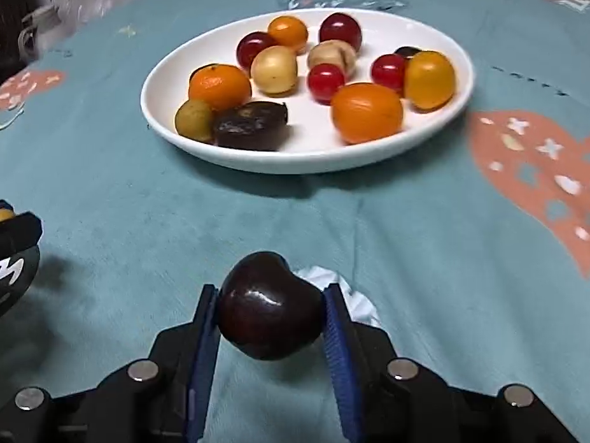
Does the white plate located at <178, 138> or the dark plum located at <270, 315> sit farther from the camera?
Looks like the white plate.
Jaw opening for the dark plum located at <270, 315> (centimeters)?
The dark plum located at <270, 315>: about 3.1 centimeters.
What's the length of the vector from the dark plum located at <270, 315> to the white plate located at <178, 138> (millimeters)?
Around 148 millimeters.
